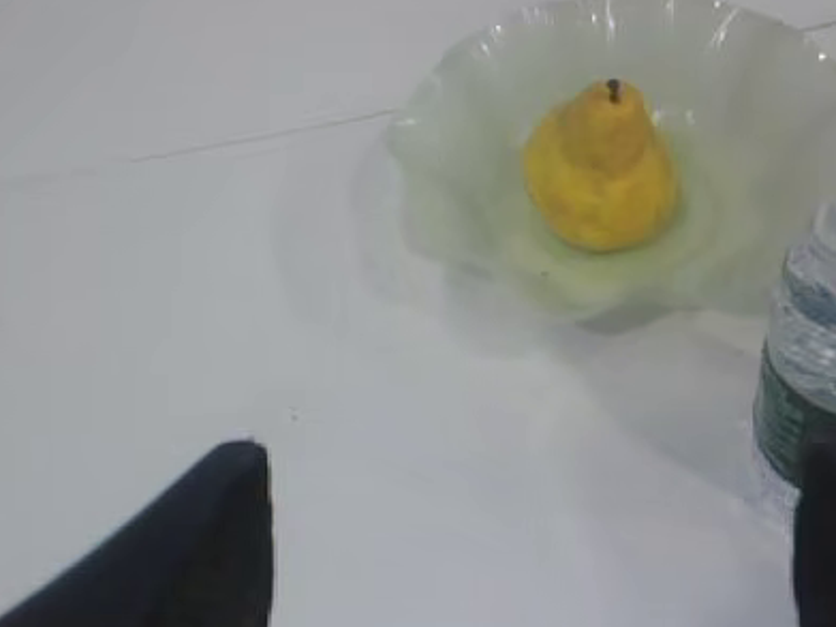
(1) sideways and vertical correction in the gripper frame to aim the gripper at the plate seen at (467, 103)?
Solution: 0.028 meters left, 0.054 meters down.
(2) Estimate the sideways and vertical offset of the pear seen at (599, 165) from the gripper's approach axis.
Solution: 0.034 meters right, 0.062 meters down.
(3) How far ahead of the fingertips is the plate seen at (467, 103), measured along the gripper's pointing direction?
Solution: Approx. 0.415 meters.
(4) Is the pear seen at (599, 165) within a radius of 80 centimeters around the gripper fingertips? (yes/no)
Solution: Yes
